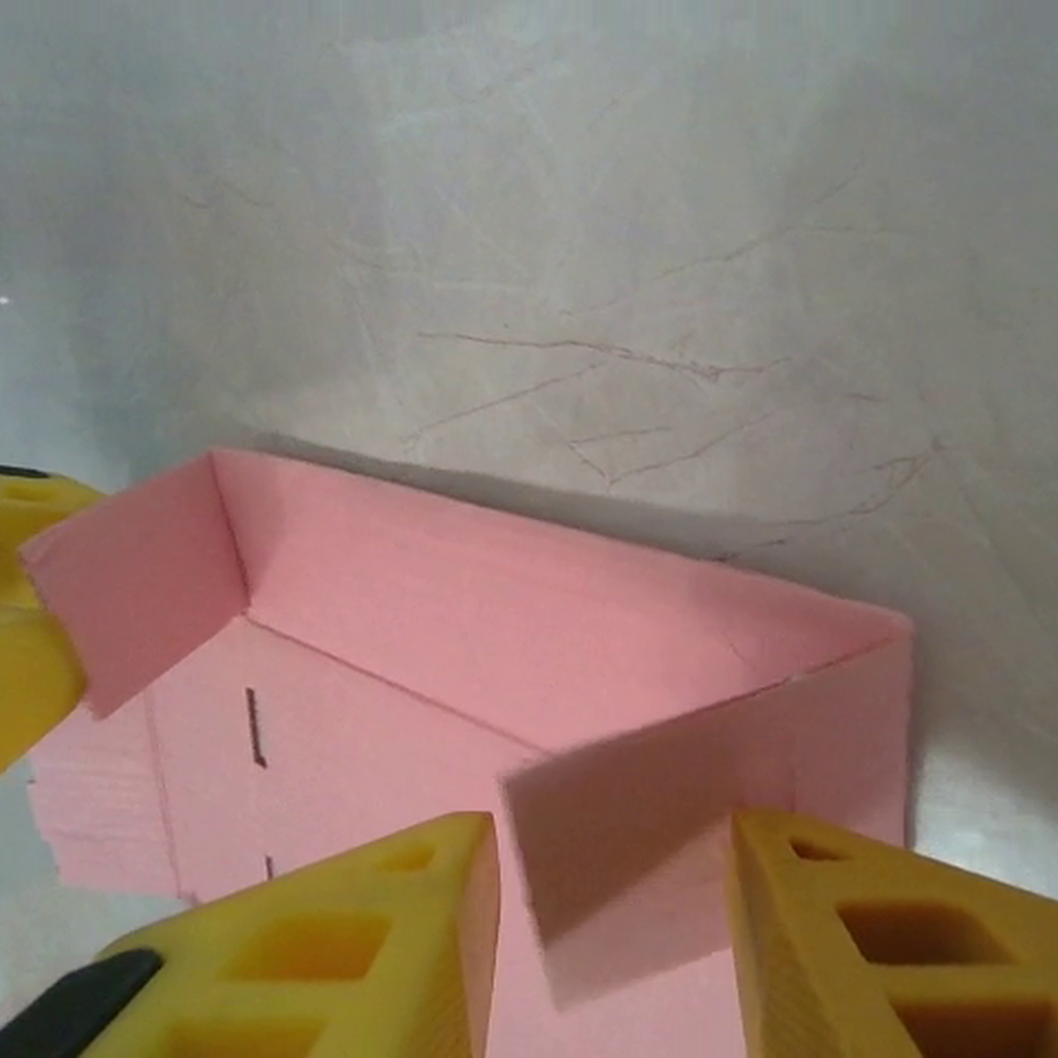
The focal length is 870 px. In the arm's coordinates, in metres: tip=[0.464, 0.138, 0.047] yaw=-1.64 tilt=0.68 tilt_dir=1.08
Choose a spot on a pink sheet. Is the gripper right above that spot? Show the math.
Pink sheet: pixel (333, 660)
Going straight down, the gripper lands at: (609, 858)
Gap right in the image ≈ -0.089 m
Gap up in the image ≈ -0.004 m
Image right, in the arm's axes = (cos(yaw), sin(yaw)) = (cos(-1.64), sin(-1.64)) = (-0.069, -0.998)
Image up, in the arm's axes = (-sin(yaw), cos(yaw)) = (0.998, -0.069)
Move = gap right * image right + gap up * image up = -0.089 * (-0.069, -0.998) + (-0.004) * (0.998, -0.069) = (0.002, 0.089) m
New position = tip + move = (0.464, 0.138) + (0.002, 0.089) = (0.466, 0.227) m
Length of the move = sqrt(0.002^2 + 0.089^2) = 0.089 m
Lined up (within 0.02 m)? 0.089 >= 0.02, so no
